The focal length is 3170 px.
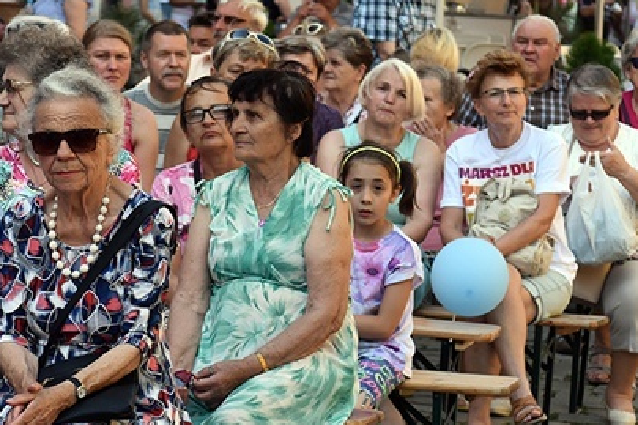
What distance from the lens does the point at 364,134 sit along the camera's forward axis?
44.6 ft

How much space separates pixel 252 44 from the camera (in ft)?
45.0

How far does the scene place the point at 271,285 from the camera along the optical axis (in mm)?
9490

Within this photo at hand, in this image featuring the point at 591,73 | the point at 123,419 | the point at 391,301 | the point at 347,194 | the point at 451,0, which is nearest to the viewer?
the point at 123,419

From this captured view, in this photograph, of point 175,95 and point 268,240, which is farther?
point 175,95

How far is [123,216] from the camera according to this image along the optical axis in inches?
326

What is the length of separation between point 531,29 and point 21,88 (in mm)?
5772

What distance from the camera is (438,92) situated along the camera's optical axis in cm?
1471

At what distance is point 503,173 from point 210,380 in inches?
178

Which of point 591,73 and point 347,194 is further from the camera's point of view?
point 591,73

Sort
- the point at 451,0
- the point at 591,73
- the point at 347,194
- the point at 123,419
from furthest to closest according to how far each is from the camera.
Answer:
the point at 451,0
the point at 591,73
the point at 347,194
the point at 123,419

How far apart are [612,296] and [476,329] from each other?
2.20 meters

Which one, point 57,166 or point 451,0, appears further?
point 451,0

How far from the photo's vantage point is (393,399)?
1133 centimetres

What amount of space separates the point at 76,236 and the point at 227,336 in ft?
4.18

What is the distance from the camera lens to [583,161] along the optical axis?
47.5 feet

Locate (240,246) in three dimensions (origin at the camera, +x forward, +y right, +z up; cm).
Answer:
(953, -24, -10)

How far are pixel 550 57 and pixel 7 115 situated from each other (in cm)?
598

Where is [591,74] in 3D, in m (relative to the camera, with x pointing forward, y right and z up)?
(14.22, 1.22, 0.62)

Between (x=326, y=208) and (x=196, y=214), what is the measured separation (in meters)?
0.49

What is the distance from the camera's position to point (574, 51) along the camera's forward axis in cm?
2081

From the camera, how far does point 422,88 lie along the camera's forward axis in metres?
14.5

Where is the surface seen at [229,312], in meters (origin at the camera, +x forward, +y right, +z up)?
(9.51, -0.27, -0.30)
